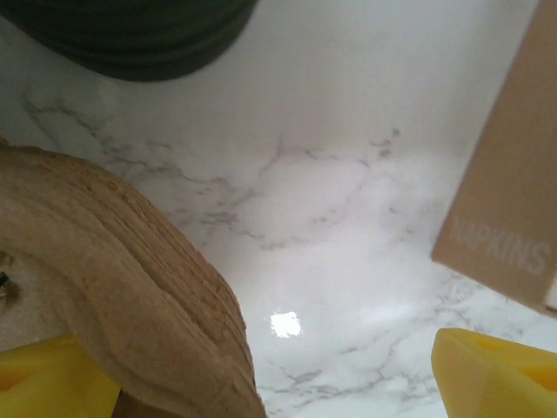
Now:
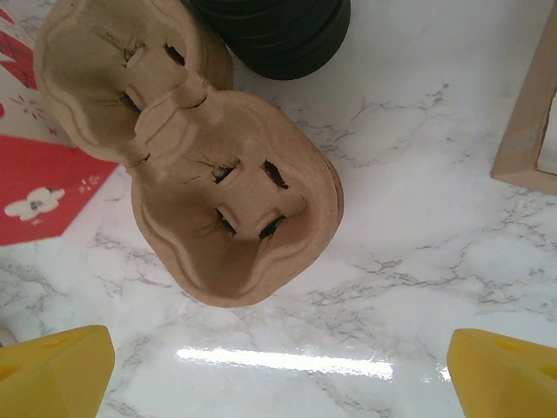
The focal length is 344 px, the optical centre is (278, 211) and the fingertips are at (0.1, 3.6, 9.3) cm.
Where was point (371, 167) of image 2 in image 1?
[287, 249]
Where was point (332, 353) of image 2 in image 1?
out of view
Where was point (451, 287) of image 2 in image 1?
[375, 391]
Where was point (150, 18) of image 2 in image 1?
out of view
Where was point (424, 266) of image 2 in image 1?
[348, 373]
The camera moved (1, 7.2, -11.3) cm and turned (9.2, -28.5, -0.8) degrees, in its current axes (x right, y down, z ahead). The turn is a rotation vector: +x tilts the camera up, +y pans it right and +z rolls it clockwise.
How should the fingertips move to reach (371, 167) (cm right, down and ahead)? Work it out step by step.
Match in image 1: (287, 249)
Lens distortion: small
Corrected for the turn = (287, 249) rotated by (-9.2, 28.5, 0.8) degrees = (480, 320)
Shift in y = 320 − 167 = 153 px
Pixels from centre = 320 − 211 = 109 px
Depth = (focal length × move down − pixels from centre × move ahead) ÷ shift = (344 × 7.2 − 109 × (-11.3)) ÷ 153 = (2476.8 − (-1231.7)) ÷ 153 = 3708.5 ÷ 153 = 24.2 cm
Right of the camera = (x − centre x) × depth ÷ focal length = (371 − 278) × 24.2 ÷ 344 = 6.5 cm
Down from the camera = (y − centre y) × depth ÷ focal length = (167 − 211) × 24.2 ÷ 344 = -3.1 cm
Offset = (right, down, depth) − fingertips = (6.5, -3.1, 24.2) − (0.1, 3.6, 9.3) = (6.4, -6.7, 14.9) cm
Between the fingers? no
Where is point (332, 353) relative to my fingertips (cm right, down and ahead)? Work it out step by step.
Match in image 1: out of view, so can't triangulate
Depth by eye ≈ 25.7 cm
Right of the camera = (x − centre x) × depth ÷ focal length = (332 − 278) × 25.7 ÷ 344 = 4.0 cm
Down from the camera = (y − centre y) × depth ÷ focal length = (353 − 211) × 25.7 ÷ 344 = 10.6 cm
Offset = (right, down, depth) − fingertips = (4.0, 10.6, 25.7) − (0.1, 3.6, 9.3) = (3.9, 7.0, 16.4) cm
Between the fingers? no
